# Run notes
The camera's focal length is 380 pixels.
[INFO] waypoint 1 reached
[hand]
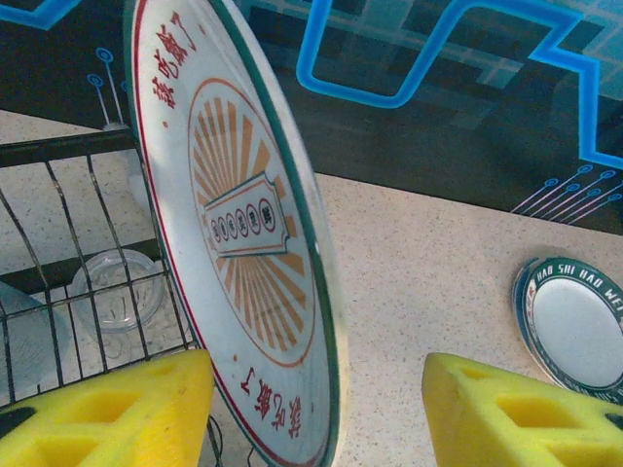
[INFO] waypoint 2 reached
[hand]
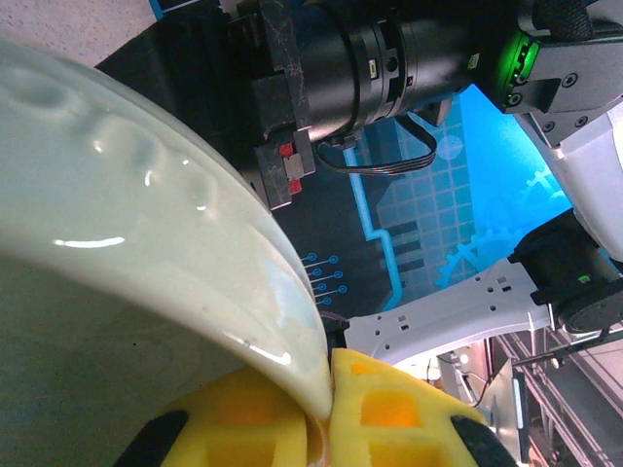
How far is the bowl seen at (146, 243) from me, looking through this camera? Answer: 2 in
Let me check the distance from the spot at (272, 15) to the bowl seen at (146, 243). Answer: 4 in
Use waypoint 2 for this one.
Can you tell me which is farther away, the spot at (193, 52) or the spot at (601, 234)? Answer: the spot at (601, 234)
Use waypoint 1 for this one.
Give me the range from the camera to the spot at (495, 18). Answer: 13 in
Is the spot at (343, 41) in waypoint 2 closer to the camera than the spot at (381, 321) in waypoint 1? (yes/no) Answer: yes
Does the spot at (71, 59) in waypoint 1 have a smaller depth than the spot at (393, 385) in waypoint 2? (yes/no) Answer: no
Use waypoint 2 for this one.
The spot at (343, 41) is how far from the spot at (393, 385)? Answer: 5 in
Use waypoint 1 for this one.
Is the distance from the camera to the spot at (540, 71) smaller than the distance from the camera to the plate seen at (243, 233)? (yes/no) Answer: no
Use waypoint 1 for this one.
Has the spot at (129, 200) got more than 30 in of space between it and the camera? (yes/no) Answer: no
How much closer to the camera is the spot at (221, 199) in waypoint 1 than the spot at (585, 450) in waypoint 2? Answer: 115 in
